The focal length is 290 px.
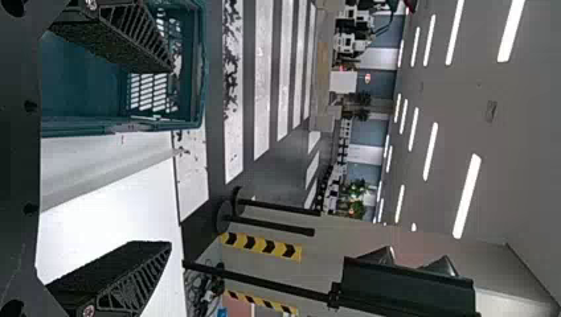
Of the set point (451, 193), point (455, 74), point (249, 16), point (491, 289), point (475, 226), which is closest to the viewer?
point (491, 289)

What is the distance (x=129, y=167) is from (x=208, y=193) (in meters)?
1.955

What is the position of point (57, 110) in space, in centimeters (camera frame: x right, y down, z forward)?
(-31.6, -6.7, 40.3)

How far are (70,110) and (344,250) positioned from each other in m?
2.603

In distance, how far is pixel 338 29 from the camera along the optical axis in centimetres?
846.2

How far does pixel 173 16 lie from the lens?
467 millimetres

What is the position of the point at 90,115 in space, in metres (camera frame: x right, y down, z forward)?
(-0.302, -0.066, 0.453)

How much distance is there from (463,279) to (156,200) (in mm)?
1734

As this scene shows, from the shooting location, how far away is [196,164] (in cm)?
219.8

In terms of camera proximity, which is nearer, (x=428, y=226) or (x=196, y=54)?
(x=196, y=54)

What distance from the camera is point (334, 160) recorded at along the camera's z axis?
47.306ft

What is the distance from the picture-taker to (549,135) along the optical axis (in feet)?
7.805

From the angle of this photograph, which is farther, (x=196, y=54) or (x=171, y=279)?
(x=171, y=279)

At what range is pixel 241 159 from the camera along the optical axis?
3.050 meters

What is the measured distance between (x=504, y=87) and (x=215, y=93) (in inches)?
126.38

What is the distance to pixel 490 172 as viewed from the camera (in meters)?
3.307

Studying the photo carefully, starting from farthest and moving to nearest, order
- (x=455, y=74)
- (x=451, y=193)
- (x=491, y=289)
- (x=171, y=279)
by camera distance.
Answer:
(x=455, y=74), (x=451, y=193), (x=491, y=289), (x=171, y=279)

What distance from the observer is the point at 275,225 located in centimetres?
255.5

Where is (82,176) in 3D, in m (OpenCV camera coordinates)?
(-0.317, 0.031, 0.456)

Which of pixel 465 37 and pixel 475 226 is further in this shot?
pixel 465 37

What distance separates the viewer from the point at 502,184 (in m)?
3.015

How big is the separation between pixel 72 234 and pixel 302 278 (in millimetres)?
2490

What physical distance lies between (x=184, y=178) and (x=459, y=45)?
5267 mm
